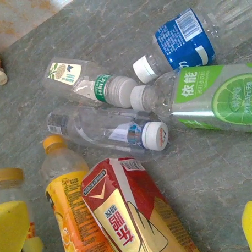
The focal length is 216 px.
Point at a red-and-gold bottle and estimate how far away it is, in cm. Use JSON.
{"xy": [133, 219], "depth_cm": 19.2}
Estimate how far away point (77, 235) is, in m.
0.225
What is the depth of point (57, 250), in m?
0.312
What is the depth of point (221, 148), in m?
0.231
